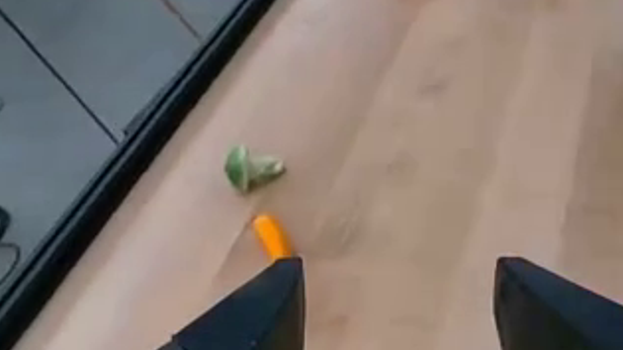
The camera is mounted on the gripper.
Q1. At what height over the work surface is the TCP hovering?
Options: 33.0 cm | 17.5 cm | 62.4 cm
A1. 17.5 cm

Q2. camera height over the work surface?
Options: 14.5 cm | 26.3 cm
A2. 26.3 cm

